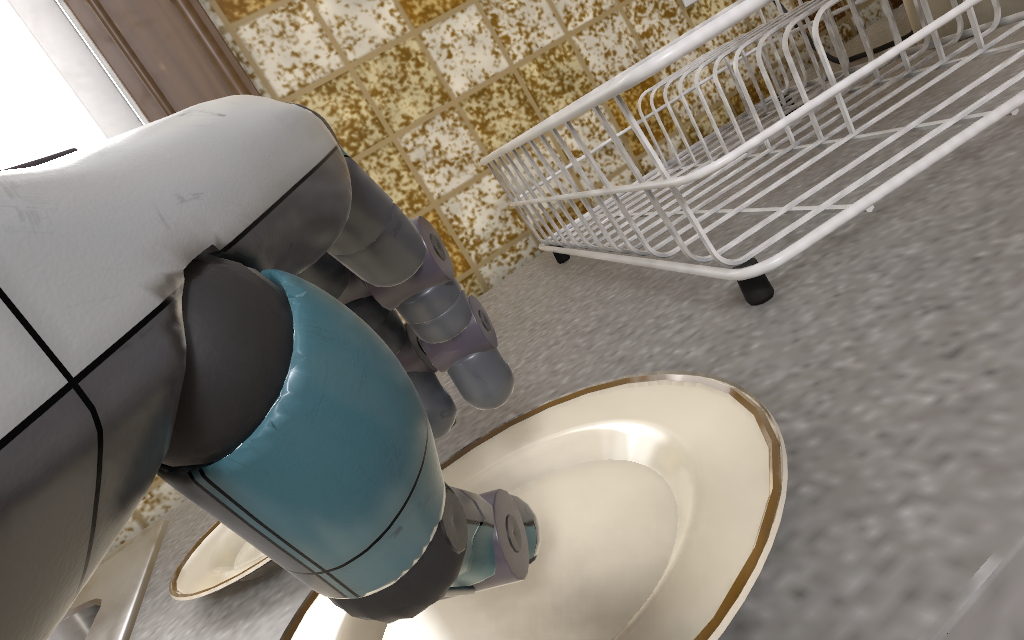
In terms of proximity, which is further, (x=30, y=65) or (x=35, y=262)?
(x=30, y=65)

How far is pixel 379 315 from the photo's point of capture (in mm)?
220

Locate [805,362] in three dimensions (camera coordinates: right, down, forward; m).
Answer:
(0.111, 0.016, 0.258)

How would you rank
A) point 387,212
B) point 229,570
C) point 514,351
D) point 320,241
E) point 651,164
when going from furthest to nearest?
point 651,164
point 514,351
point 229,570
point 387,212
point 320,241

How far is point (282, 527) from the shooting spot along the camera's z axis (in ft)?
0.340

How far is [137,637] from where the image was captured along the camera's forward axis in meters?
0.390

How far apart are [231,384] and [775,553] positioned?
151mm

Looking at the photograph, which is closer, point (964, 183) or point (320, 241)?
point (320, 241)

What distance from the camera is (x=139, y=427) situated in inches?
3.05

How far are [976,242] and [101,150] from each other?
0.968 ft

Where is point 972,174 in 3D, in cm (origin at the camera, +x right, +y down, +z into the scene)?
(22.0, -6.9, 32.6)

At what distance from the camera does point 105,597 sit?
1.615 ft

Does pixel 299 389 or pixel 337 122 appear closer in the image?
pixel 299 389

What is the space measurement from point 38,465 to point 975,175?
379mm

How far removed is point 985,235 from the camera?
26.9 cm

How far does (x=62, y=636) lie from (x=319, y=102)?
1.692 ft

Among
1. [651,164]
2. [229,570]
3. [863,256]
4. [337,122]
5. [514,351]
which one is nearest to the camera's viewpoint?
[863,256]

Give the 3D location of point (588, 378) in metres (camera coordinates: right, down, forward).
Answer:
(0.041, 0.031, 0.364)

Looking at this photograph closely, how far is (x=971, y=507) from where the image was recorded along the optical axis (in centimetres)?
16.0

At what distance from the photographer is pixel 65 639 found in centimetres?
51.2

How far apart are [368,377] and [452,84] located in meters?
0.700

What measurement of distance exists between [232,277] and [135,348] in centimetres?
1.9

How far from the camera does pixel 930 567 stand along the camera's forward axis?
152 mm
